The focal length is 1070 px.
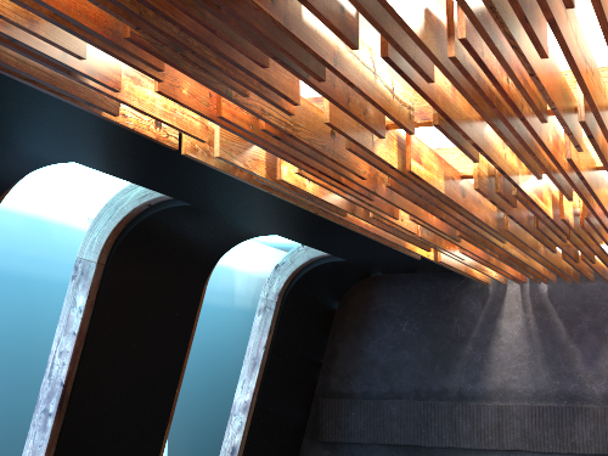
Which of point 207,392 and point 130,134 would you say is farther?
point 207,392

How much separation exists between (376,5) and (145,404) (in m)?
5.67

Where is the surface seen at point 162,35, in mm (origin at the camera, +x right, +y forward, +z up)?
(-457, 3397, 622)

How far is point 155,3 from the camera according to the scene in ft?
10.0

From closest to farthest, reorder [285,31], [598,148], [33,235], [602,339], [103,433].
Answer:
[285,31] → [598,148] → [103,433] → [33,235] → [602,339]

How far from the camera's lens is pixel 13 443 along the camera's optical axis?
27.1 ft

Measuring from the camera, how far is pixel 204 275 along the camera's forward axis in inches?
344

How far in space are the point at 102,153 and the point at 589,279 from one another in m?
6.21

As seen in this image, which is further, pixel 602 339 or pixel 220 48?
pixel 602 339

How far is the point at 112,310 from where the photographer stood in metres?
7.55

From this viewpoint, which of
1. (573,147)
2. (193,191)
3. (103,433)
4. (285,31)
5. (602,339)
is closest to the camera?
(285,31)

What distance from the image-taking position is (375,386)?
11601 mm

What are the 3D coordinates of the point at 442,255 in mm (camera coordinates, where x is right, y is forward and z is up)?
(1154, 9245, -227)

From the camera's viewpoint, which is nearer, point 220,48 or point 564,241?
point 220,48

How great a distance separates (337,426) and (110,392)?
4360mm

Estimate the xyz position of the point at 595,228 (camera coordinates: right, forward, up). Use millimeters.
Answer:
(1898, 7277, 11)

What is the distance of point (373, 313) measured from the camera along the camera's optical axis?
1171cm

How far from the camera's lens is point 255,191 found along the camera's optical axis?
22.0ft

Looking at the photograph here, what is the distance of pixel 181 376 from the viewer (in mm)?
8829

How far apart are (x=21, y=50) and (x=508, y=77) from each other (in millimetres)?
1818

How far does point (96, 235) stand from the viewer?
24.0ft

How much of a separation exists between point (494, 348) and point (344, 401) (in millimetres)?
1682

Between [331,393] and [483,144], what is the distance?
23.4ft
